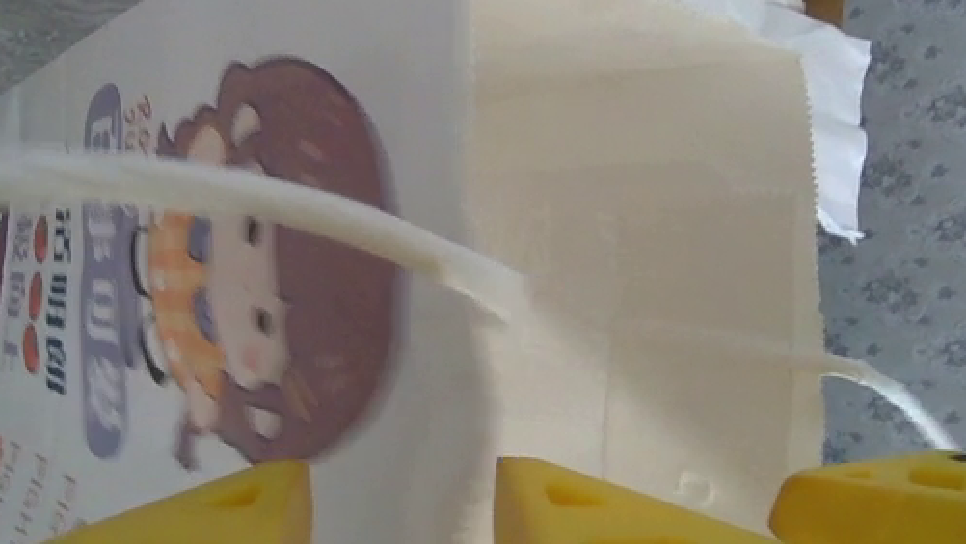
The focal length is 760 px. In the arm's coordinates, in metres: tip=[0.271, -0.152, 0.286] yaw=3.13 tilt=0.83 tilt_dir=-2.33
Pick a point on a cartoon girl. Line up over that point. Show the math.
Cartoon girl: pixel (270, 317)
Spot straight below the gripper: (366, 490)
Error right in the image ≈ -0.002 m
Error up in the image ≈ 0.022 m
Image right, in the arm's axes = (cos(yaw), sin(yaw)) = (cos(3.13), sin(3.13)) = (-1.000, 0.012)
Image up, in the arm's axes = (-sin(yaw), cos(yaw)) = (-0.012, -1.000)
Move = error right × image right + error up × image up = -0.002 × (-1.000, 0.012) + 0.022 × (-0.012, -1.000) = (0.002, -0.022) m
Target = tip + move = (0.271, -0.152) + (0.002, -0.022) = (0.273, -0.174) m
Length of the move = √(0.002² + (-0.022)²) = 0.022 m
Lined up already (within 0.02 m)? 0.022 ≥ 0.02, so no
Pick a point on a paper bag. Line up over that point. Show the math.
Paper bag: pixel (425, 47)
Spot straight below the gripper: (366, 490)
Error right in the image ≈ 0.003 m
Error up in the image ≈ 0.058 m
Image right, in the arm's axes = (cos(yaw), sin(yaw)) = (cos(3.13), sin(3.13)) = (-1.000, 0.012)
Image up, in the arm's axes = (-sin(yaw), cos(yaw)) = (-0.012, -1.000)
Move = error right × image right + error up × image up = 0.003 × (-1.000, 0.012) + 0.058 × (-0.012, -1.000) = (-0.004, -0.058) m
Target = tip + move = (0.271, -0.152) + (-0.004, -0.058) = (0.267, -0.210) m
Length of the move = √((-0.004)² + (-0.058)²) = 0.058 m
Lined up already (within 0.02 m)? 0.058 ≥ 0.02, so no
